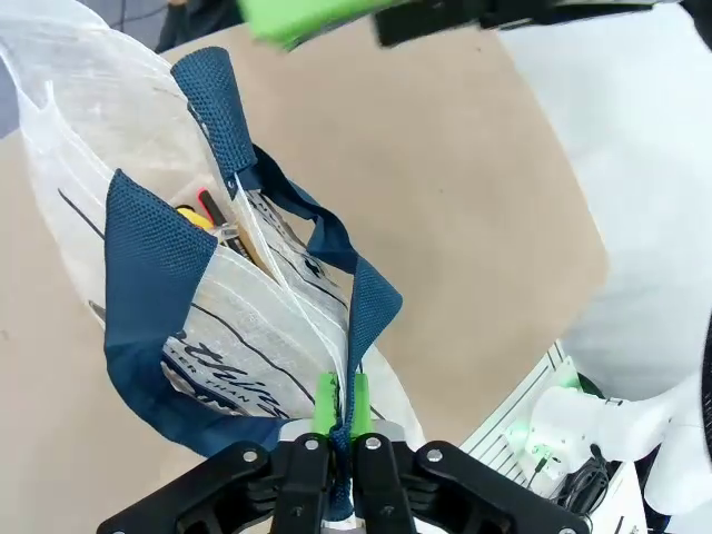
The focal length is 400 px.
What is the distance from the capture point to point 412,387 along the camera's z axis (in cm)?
47.1

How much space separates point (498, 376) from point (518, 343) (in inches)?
2.47

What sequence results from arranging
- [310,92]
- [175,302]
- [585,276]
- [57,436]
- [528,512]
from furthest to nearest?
[585,276], [310,92], [57,436], [175,302], [528,512]

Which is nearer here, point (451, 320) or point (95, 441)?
point (95, 441)

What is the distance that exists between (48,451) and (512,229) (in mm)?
660

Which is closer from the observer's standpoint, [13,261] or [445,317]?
[13,261]

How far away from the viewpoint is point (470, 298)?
52.1 centimetres

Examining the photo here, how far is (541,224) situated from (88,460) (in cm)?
69.7

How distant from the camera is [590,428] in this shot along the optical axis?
0.60m

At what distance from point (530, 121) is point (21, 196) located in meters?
0.75

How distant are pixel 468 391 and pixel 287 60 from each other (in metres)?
0.48

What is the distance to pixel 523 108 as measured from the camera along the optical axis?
62.5 cm

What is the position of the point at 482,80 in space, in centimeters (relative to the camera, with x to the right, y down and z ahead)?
(22.0, -31.9, 58.4)

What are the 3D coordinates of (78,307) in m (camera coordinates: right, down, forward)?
(-0.262, 0.031, 0.332)

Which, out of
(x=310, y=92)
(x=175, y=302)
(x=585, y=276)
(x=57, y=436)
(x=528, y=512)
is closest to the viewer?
(x=528, y=512)

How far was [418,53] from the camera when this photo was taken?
1.731 ft

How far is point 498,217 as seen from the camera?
0.56m

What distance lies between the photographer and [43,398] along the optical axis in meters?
0.31

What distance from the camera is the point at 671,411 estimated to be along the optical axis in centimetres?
48.8

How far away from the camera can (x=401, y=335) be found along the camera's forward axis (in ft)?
1.54

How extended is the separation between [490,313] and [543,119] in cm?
39.6

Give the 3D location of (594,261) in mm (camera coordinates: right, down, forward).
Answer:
(472, -26, 673)

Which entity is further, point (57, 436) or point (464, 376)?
point (464, 376)
